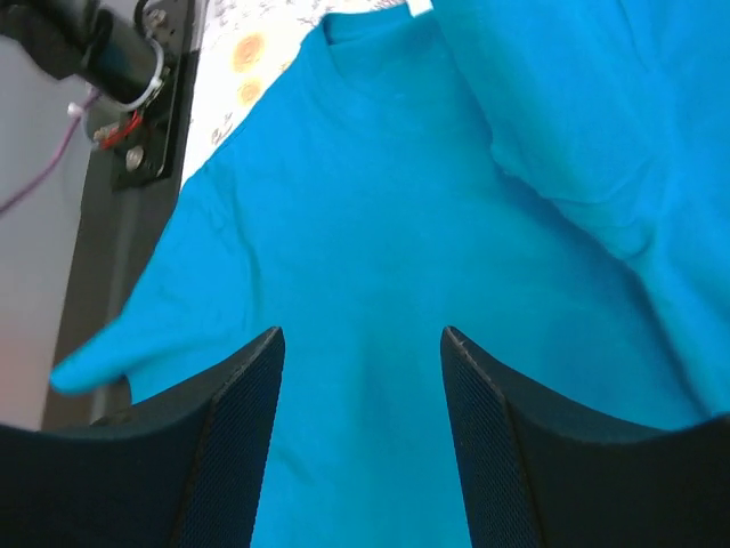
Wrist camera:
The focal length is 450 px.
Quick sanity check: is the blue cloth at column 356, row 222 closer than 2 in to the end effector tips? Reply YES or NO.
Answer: NO
